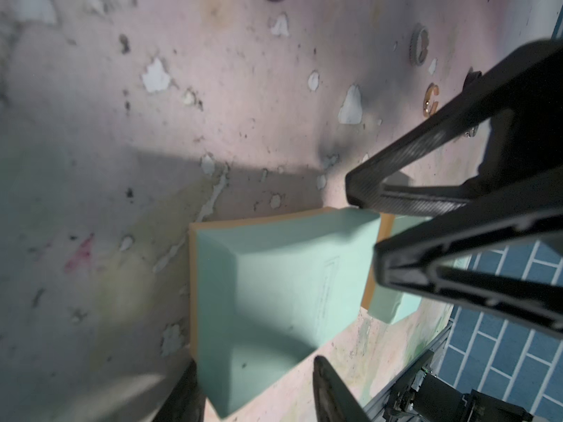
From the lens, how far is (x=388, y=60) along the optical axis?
0.447ft

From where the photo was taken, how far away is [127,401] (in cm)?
7.0

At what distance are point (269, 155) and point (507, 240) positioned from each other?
75 mm

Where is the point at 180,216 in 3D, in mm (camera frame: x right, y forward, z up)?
(-32, 71, -2)

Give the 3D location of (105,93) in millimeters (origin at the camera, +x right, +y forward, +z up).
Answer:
(-41, 53, 25)

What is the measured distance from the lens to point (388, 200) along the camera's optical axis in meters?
0.109

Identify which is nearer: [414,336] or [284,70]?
[284,70]

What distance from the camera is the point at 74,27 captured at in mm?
47

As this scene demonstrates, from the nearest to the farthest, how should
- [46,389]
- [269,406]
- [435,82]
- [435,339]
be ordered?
[46,389] < [269,406] < [435,82] < [435,339]

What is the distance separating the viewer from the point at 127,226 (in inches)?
2.40

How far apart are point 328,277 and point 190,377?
0.058 m

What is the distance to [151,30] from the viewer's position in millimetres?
57

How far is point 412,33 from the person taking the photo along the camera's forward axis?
148mm

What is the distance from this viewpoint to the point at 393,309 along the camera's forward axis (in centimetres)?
15.5

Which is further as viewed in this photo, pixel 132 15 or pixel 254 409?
pixel 254 409

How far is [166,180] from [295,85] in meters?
0.059

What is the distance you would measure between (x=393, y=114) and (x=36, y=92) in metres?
0.163
